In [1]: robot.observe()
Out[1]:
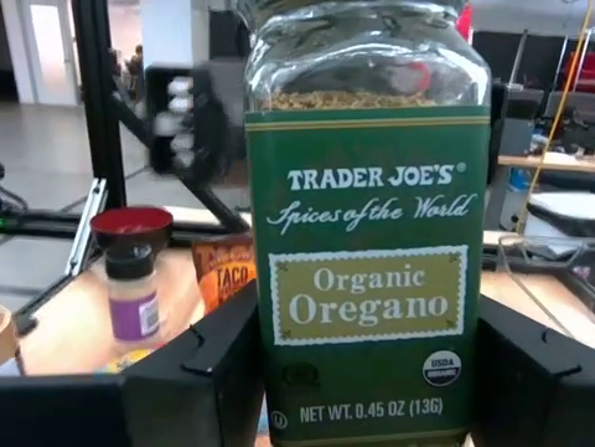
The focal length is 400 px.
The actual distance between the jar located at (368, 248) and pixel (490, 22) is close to 517.6 cm.
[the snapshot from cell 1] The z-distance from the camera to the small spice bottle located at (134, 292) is 39.2 cm.
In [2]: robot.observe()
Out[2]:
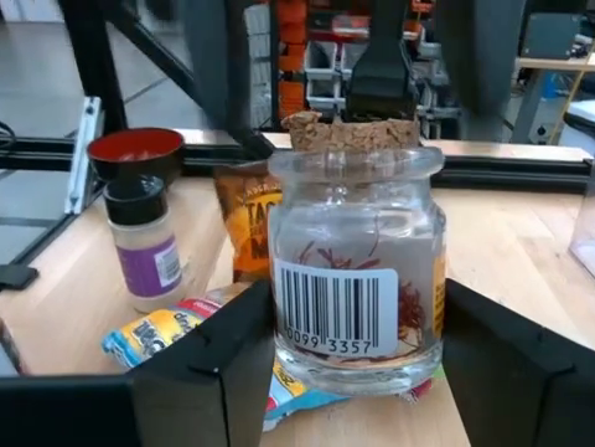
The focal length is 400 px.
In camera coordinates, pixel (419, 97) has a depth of 205.5 cm.
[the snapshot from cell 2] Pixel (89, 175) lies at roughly 51.2 cm from the camera.
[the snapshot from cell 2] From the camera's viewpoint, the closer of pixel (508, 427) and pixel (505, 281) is pixel (508, 427).
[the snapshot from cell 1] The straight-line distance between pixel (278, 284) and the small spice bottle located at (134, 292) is 35.8 cm.
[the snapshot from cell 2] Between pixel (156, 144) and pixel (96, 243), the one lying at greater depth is pixel (156, 144).
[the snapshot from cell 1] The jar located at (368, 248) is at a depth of 7.1 cm.
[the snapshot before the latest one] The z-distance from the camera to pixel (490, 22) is 426.3 cm.
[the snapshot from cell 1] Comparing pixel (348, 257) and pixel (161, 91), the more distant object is pixel (161, 91).
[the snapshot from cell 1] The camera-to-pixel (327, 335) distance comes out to 7.4 cm.
